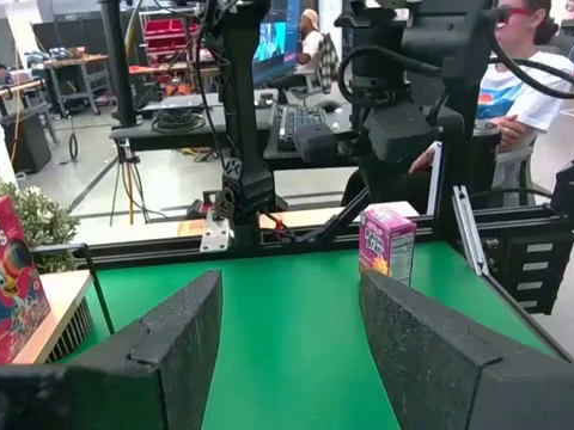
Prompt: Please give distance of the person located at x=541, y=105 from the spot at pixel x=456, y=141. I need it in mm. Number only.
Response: 855

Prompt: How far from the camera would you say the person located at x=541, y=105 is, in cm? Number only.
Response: 127.5

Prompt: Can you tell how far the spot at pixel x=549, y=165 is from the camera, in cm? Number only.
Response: 293.2

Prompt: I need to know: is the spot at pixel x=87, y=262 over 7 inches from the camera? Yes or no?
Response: yes

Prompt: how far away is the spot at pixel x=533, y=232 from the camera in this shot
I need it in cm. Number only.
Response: 71.8

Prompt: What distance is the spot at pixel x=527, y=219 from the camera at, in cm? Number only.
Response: 75.1

